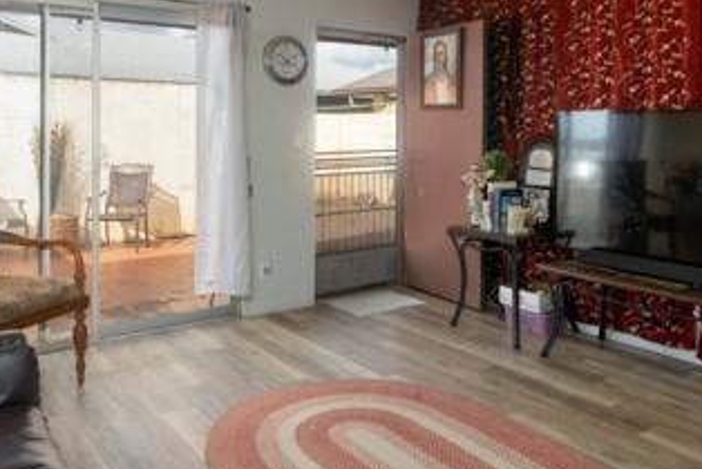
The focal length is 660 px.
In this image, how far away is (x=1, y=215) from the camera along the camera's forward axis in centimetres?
394

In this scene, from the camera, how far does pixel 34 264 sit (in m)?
4.18

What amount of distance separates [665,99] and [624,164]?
47 cm

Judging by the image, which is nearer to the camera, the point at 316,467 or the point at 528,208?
the point at 316,467

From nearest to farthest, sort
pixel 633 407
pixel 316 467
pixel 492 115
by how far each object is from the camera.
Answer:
pixel 316 467
pixel 633 407
pixel 492 115

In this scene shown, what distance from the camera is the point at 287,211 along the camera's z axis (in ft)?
15.9

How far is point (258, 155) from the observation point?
464cm

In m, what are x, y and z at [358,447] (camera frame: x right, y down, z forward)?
(0.04, 0.85, 2.83)

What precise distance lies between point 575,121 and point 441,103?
1.30m

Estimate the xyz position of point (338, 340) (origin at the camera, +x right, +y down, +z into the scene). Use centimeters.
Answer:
(-7, 64, 424)

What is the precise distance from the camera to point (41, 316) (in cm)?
332

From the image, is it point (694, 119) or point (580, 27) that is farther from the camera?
point (580, 27)

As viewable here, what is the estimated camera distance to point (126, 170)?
14.3ft

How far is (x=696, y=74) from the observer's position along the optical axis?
11.4ft

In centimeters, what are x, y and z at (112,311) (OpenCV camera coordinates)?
(-155, 48, 450)

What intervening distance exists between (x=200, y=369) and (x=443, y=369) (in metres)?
1.33

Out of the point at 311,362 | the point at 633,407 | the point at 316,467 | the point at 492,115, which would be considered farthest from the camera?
the point at 492,115

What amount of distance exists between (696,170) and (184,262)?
3584 millimetres

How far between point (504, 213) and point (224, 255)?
1864 millimetres

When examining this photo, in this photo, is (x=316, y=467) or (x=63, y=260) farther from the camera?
(x=63, y=260)

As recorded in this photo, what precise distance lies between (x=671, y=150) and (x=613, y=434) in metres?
1.46

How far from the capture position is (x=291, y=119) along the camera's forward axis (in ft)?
15.6

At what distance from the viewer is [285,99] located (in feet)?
15.4
